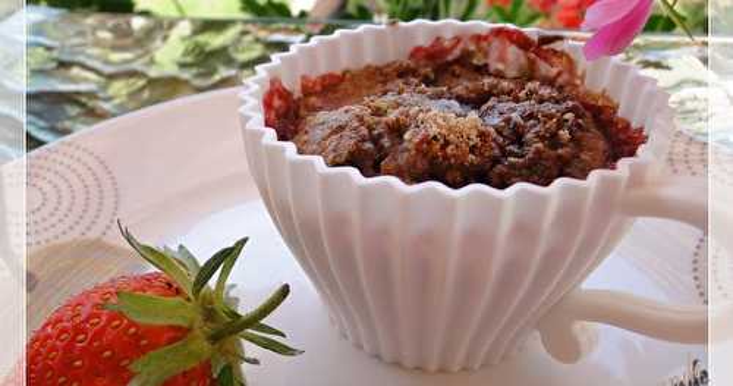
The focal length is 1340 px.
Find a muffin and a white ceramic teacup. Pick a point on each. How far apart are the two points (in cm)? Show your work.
Muffin: at (449, 179), depth ≈ 22.1 cm
White ceramic teacup: at (469, 232), depth ≈ 21.3 cm
Difference in the image plane ≈ 0.9 cm
Depth difference = 22.1 - 21.3 = 0.8 cm
Distance = √(difference in the image plane² + depth difference²) = √(0.9² + 0.8²) = 1.2 cm
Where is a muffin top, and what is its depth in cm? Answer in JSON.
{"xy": [458, 116], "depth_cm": 23.4}
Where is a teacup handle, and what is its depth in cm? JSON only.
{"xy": [628, 306], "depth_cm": 22.9}
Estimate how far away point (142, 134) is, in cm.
31.1
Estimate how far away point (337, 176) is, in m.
0.214
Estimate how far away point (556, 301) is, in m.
0.233
